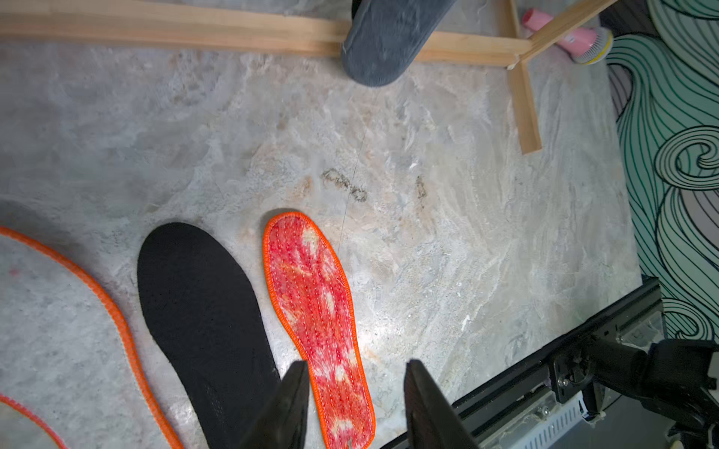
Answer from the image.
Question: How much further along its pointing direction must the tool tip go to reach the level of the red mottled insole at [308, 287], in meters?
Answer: 0.135 meters from the fingertips.

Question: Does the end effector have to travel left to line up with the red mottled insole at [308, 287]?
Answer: yes

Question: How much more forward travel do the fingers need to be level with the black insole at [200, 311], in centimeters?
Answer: Approximately 9.9 centimeters.

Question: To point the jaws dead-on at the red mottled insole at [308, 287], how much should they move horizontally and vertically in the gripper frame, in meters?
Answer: It's 0.046 meters left and 0.073 meters down.

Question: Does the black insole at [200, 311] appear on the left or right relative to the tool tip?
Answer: I'd say left.

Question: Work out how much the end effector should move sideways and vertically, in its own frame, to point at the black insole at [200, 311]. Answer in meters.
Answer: Move 0.131 meters left and 0.067 meters down.

